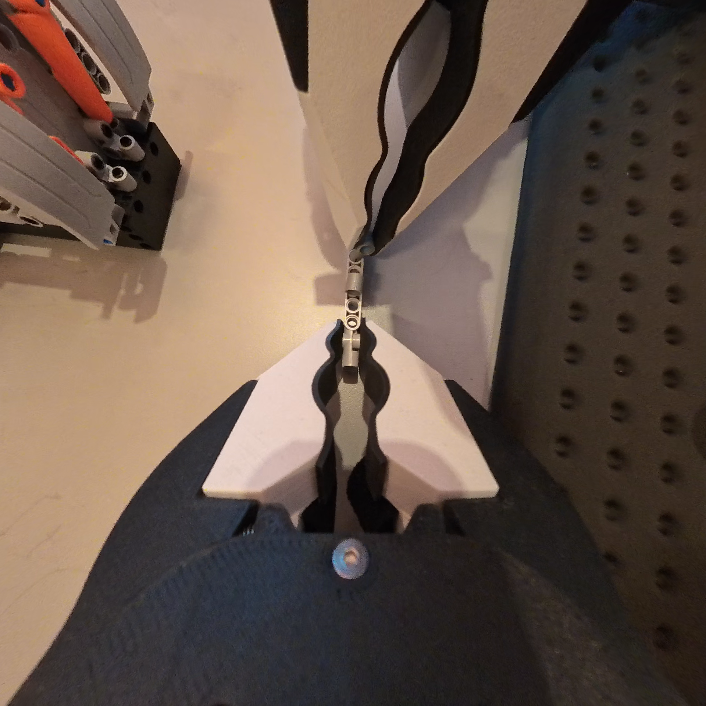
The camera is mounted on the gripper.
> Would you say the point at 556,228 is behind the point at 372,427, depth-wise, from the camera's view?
Yes.
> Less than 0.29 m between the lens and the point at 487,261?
Yes.
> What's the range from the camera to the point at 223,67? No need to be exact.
0.18 m.
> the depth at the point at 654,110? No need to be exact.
0.17 m.
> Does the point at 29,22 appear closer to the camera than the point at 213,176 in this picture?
Yes.
